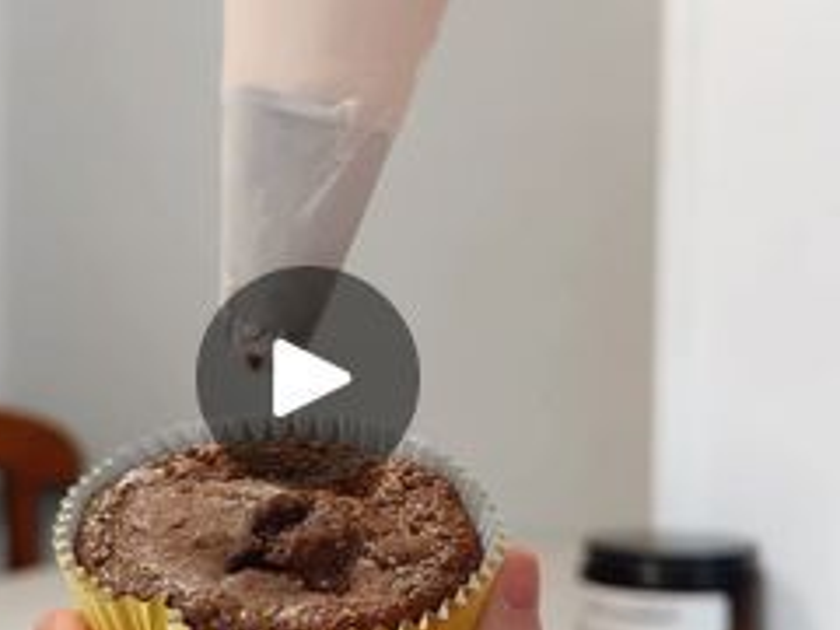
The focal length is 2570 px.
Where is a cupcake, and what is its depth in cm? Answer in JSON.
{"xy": [285, 593], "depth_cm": 40.9}
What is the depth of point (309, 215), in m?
0.389
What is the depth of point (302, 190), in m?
0.388
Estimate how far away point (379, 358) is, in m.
0.411
